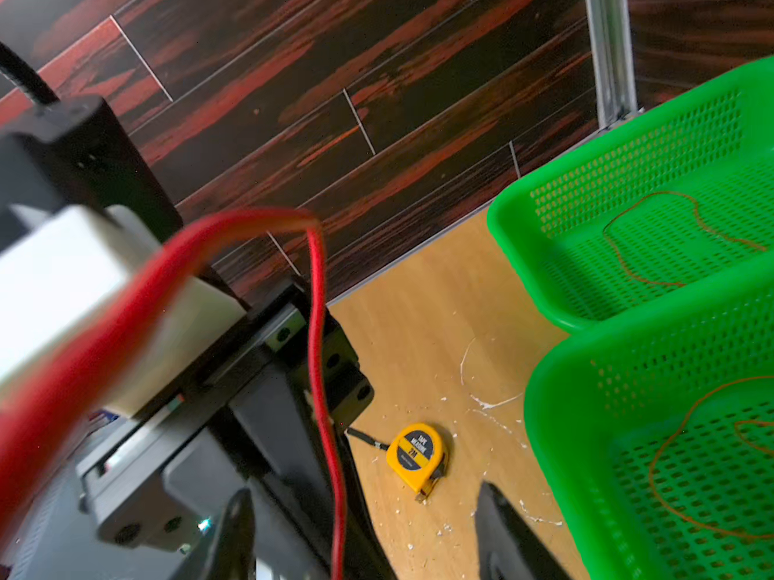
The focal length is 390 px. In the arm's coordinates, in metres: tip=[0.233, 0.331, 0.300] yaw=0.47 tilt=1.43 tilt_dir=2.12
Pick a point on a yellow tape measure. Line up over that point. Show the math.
Yellow tape measure: at (416, 453)
Spot straight below the gripper: below the picture
Gap right in the picture: about -0.069 m
Gap up in the picture: about 0.186 m
Picture right, in the arm's axes = (cos(yaw), sin(yaw)) = (cos(0.47), sin(0.47)) = (0.892, 0.453)
Picture up, in the arm's axes = (-sin(yaw), cos(yaw)) = (-0.453, 0.892)
Move = gap right * picture right + gap up * picture up = -0.069 * (0.892, 0.453) + 0.186 * (-0.453, 0.892) = (-0.146, 0.135) m
New position = tip + move = (0.233, 0.331) + (-0.146, 0.135) = (0.087, 0.466) m
Length of the move = sqrt((-0.146)^2 + 0.135^2) = 0.199 m
Lined up before the move (within 0.02 m)? 0.199 >= 0.02, so no
